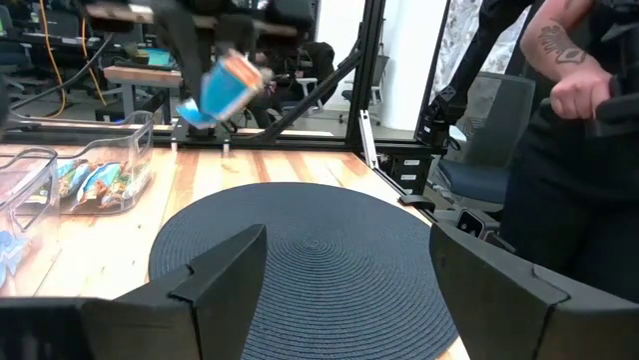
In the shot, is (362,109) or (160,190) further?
(362,109)

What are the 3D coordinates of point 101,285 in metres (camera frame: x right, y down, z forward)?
(-0.213, 0.099, 0.309)

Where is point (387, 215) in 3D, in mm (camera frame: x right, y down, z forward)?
(105, 51, 516)

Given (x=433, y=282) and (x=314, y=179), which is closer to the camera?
(x=433, y=282)

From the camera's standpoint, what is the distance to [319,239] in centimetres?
42.8

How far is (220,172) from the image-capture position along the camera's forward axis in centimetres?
60.3

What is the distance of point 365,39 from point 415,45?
293.8 centimetres

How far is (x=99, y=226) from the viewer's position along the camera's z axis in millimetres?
398

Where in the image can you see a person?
(564, 110)

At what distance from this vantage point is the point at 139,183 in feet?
1.570

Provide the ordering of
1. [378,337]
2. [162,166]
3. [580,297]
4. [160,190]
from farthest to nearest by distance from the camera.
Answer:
[162,166]
[160,190]
[378,337]
[580,297]

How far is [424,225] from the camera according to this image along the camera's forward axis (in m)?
0.498

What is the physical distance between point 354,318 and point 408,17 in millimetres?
3559

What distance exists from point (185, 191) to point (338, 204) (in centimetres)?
24.7

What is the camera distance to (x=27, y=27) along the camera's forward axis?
9.287ft

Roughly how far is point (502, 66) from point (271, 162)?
217.3 centimetres

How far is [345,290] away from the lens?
0.343 m

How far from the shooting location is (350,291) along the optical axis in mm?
342
